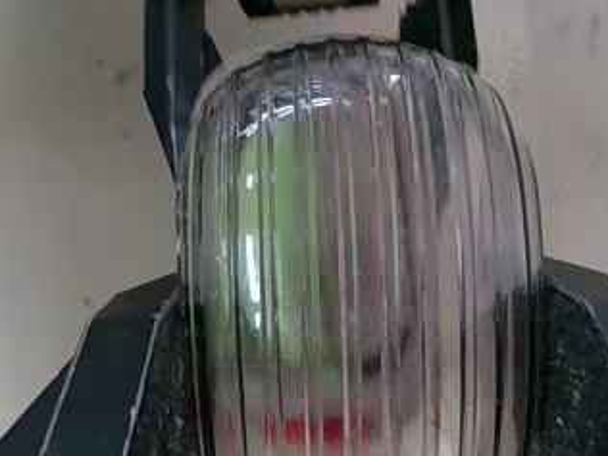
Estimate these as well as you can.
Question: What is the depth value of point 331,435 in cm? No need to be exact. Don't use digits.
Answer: eight centimetres

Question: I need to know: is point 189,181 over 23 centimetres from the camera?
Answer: no

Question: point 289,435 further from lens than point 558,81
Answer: no

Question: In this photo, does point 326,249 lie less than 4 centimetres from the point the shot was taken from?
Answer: no

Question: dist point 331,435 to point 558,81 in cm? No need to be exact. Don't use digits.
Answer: seventeen centimetres

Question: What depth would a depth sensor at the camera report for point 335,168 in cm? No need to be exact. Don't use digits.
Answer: eight centimetres

